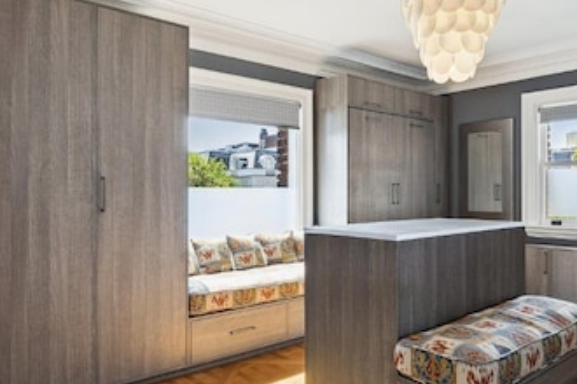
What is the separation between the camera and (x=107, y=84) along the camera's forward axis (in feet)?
10.00

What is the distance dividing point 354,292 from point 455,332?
50 cm

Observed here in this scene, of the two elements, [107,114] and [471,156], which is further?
[471,156]

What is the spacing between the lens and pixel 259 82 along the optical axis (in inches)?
180

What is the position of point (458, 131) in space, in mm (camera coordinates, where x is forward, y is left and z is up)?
(5749, -2017, 704)

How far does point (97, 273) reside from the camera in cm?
298

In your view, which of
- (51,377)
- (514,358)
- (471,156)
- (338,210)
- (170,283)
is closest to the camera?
(514,358)

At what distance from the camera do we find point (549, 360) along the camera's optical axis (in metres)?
2.26

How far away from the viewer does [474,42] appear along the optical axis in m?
2.40

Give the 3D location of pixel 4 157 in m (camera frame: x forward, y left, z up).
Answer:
(2.69, 1.51, 0.18)

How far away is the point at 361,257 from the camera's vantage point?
91.9 inches

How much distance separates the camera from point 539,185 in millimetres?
5016

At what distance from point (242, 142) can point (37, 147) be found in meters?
2.13

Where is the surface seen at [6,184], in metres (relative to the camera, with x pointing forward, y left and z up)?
(2.69, 1.50, 0.04)

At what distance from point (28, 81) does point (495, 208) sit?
15.2 feet

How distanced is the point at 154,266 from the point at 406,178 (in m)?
3.02

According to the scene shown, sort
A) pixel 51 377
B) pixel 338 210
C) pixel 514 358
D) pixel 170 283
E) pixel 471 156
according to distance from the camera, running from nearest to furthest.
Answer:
pixel 514 358 → pixel 51 377 → pixel 170 283 → pixel 338 210 → pixel 471 156

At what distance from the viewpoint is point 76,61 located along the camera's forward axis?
293 cm

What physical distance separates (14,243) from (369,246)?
1902 mm

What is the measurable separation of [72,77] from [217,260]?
1901mm

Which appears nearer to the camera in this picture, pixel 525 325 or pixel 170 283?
pixel 525 325

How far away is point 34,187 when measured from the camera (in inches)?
109

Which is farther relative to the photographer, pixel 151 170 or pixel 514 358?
pixel 151 170
